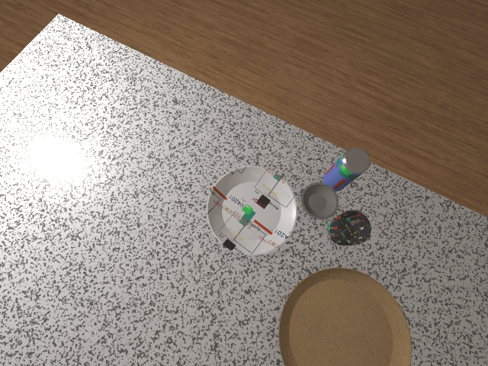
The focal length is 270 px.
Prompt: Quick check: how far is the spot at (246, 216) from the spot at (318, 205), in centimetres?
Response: 16.5 centimeters.

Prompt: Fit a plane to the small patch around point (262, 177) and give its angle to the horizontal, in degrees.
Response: 31 degrees.

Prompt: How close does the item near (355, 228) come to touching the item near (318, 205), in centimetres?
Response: 0.7 centimeters.

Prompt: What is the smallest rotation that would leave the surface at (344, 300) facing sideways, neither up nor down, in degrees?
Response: 90 degrees.

